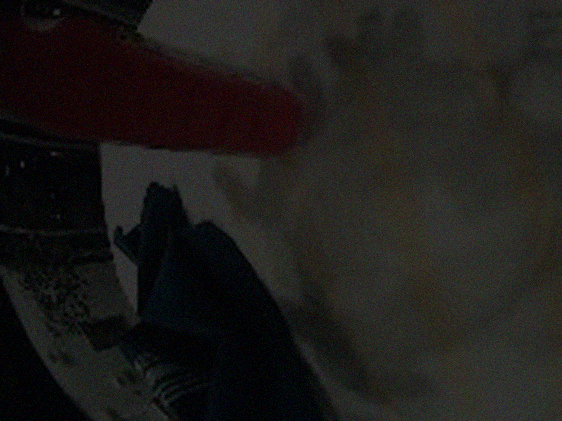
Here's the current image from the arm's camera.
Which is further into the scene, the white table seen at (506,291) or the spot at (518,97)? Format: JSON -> {"estimate": "white table seen at (506,291)"}
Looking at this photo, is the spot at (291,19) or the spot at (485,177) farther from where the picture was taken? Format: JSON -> {"estimate": "spot at (291,19)"}
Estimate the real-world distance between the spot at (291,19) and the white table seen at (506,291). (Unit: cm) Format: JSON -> {"estimate_cm": 22.8}
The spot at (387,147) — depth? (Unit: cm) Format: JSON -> {"estimate_cm": 10.4}
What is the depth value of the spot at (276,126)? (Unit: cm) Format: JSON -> {"estimate_cm": 11.5}
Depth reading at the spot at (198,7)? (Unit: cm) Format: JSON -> {"estimate_cm": 25.2}
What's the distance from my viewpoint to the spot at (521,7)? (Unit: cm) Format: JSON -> {"estimate_cm": 3.3}
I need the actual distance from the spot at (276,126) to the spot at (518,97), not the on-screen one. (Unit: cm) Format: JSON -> {"estimate_cm": 12.4}
